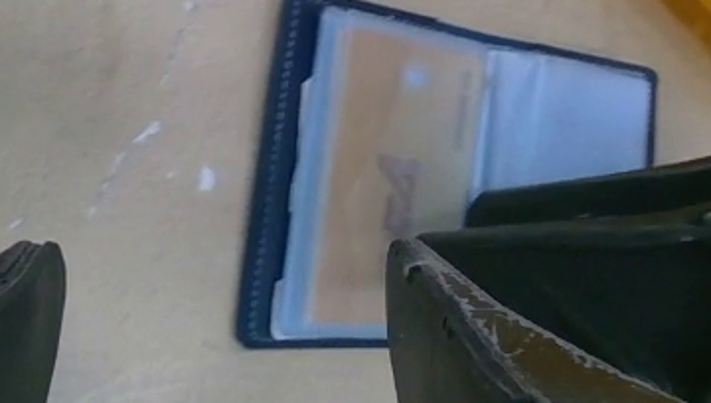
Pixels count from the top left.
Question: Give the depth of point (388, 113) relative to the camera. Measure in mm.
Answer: Maybe 261 mm.

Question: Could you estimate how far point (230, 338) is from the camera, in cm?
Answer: Its depth is about 24 cm.

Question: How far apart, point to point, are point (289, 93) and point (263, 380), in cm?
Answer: My estimate is 8 cm.

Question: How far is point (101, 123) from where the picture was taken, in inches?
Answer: The depth is 8 in.

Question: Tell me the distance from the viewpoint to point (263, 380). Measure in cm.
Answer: It's about 25 cm away.

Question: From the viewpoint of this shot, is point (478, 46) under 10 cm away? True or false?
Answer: false

